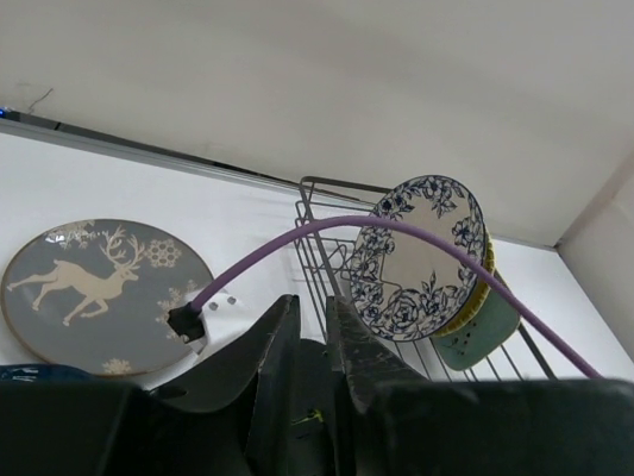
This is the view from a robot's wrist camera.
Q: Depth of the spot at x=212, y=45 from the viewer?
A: 63.8 centimetres
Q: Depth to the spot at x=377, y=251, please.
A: 64.0 centimetres
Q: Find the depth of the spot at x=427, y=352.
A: 62.4 centimetres
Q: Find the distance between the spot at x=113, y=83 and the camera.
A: 65.2 centimetres
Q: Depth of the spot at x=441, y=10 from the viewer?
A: 65.2 centimetres
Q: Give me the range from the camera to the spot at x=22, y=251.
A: 48.3 centimetres
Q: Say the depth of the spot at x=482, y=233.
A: 51.3 centimetres
